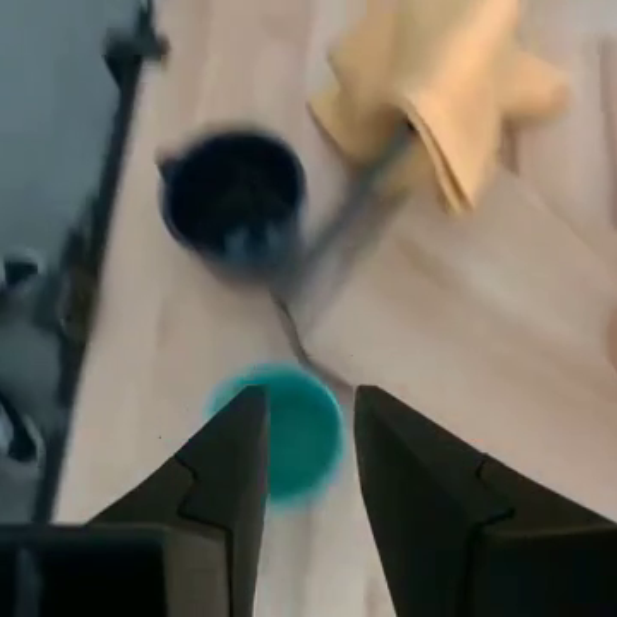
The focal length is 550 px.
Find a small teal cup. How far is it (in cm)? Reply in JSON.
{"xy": [302, 405], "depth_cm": 33.1}
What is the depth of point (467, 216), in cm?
41.4
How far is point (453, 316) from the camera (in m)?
0.396
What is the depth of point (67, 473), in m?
0.433
